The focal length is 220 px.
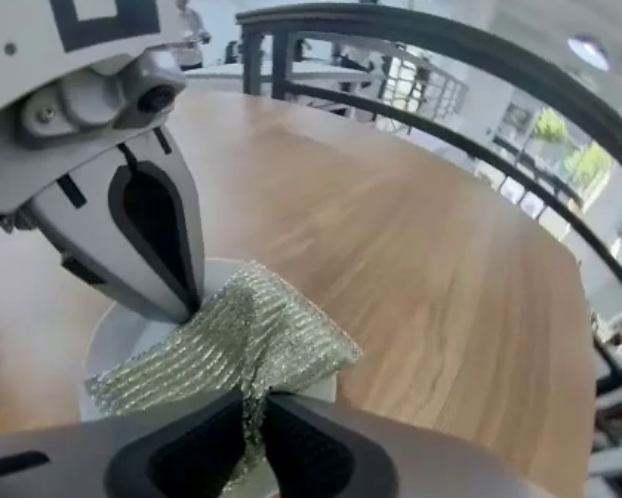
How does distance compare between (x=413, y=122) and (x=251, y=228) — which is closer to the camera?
(x=251, y=228)

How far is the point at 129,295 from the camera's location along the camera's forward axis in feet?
0.262

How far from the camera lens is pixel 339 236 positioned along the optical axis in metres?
0.207

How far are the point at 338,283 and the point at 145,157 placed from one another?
0.494 feet

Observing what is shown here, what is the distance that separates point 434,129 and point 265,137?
40.5 centimetres

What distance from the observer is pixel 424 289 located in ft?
0.585

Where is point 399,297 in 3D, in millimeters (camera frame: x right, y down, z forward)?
(69, 35, 170)

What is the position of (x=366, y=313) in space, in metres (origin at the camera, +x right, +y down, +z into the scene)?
(0.041, 0.045, 0.156)

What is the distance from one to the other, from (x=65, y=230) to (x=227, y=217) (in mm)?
161

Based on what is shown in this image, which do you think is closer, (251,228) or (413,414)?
(413,414)

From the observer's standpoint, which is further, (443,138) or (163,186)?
(443,138)

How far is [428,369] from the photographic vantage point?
13.2 cm

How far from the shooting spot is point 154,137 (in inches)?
3.95

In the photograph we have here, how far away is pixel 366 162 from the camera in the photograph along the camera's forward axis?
323mm

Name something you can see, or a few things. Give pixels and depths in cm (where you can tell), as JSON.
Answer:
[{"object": "plate", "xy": [114, 347]}, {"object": "cloth", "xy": [225, 341], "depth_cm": 10.2}]

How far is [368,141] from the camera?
15.23 inches

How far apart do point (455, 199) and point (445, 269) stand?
14.8 centimetres

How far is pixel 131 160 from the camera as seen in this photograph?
85mm
